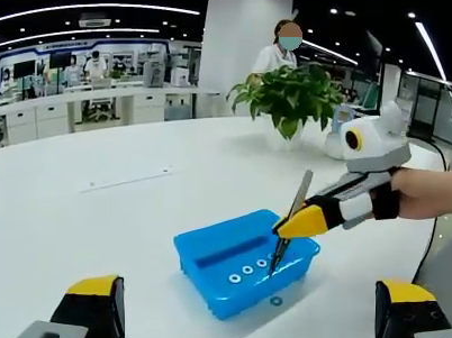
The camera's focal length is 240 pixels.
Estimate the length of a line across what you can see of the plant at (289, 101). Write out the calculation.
Physical size ≈ 33.5 cm
Opposite edges: (249, 112), (339, 89)
Apparent size = √((339 - 249)² + (112 - 89)²) = 93 px
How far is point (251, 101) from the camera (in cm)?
82.0
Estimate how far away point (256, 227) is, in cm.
37.5
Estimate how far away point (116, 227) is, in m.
0.36
